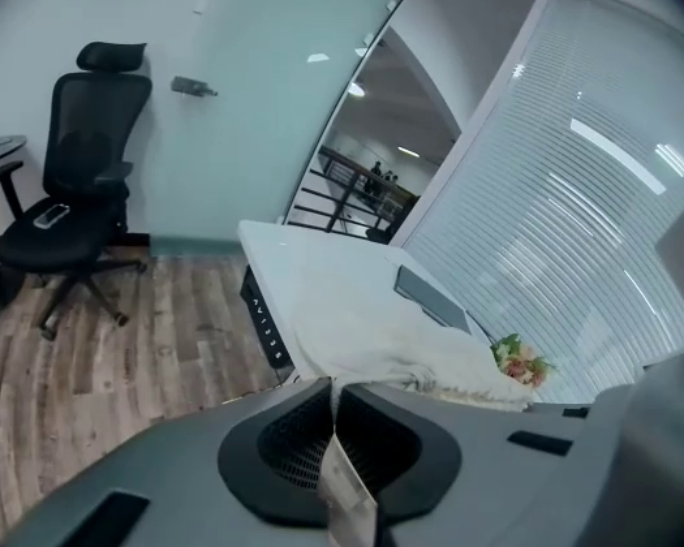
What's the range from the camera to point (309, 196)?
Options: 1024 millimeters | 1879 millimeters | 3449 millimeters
1879 millimeters

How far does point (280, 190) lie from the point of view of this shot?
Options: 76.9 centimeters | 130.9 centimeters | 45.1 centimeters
130.9 centimeters

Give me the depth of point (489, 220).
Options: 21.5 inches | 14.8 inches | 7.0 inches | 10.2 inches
21.5 inches

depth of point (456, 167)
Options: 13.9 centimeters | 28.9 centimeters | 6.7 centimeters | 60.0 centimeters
60.0 centimeters

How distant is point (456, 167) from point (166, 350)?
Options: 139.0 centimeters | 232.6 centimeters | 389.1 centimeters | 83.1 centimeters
139.0 centimeters

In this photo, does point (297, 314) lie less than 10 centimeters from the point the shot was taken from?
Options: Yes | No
No

